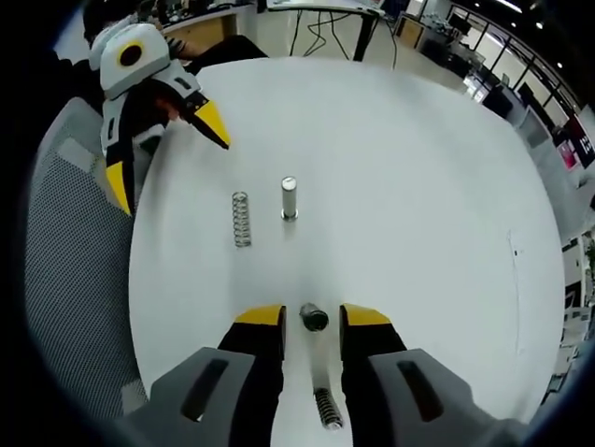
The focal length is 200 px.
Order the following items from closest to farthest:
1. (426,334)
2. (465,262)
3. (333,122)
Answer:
1. (426,334)
2. (465,262)
3. (333,122)

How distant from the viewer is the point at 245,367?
5.6 cm

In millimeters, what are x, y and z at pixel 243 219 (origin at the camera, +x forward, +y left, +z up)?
(190, 53, 4)

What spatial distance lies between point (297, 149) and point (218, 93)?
0.662ft

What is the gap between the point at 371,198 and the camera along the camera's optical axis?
0.206 meters

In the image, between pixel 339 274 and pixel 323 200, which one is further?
pixel 323 200

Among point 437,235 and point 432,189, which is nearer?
point 437,235

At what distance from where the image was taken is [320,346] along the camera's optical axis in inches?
5.94

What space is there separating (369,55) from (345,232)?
8.154ft

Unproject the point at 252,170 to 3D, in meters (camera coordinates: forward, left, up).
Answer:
(0.213, 0.051, 0.059)

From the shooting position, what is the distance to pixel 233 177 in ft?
0.686

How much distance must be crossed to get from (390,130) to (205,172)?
265mm

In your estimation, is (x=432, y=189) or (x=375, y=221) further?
(x=432, y=189)

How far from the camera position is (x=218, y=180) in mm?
207

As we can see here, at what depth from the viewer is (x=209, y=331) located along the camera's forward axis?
5.94 inches

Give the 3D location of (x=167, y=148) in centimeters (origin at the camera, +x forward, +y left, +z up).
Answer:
(22.7, 18.9, 10.7)

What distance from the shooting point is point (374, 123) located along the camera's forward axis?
0.828 feet

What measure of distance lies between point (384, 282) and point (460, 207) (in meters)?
0.170

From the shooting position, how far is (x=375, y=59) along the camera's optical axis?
155.7 centimetres

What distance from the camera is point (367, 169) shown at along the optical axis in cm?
22.0

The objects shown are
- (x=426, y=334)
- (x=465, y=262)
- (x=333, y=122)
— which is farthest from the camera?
(x=333, y=122)

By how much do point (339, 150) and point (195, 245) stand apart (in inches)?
7.75

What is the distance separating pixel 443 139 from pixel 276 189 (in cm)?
30.6
